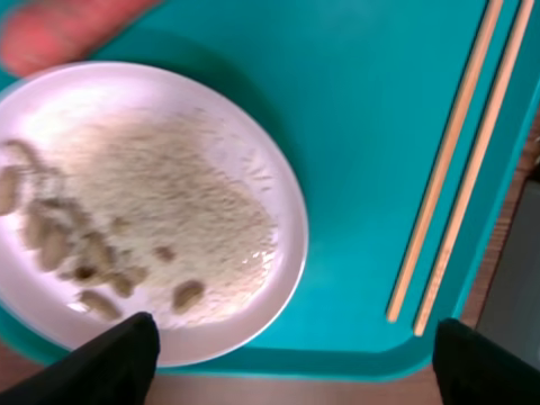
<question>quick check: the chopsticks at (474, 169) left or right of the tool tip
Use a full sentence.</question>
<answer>Relative to the gripper, the chopsticks at (474, 169) is on the right.</answer>
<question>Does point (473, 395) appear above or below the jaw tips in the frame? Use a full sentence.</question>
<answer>In the frame, point (473, 395) is below the jaw tips.</answer>
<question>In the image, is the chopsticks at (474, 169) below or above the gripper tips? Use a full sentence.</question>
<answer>In the image, the chopsticks at (474, 169) is above the gripper tips.</answer>
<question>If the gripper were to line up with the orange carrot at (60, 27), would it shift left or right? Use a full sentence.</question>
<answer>With the gripper as reference, the orange carrot at (60, 27) sits to the left.</answer>
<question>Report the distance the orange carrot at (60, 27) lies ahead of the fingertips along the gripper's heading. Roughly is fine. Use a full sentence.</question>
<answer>The axial distance from the jaws to the orange carrot at (60, 27) is 100 mm.</answer>
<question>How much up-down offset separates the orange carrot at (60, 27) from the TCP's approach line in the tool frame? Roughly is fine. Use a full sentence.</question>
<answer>In the wrist view, the vertical jog that puts the tool tip in line with the orange carrot at (60, 27) is 72 mm up.</answer>
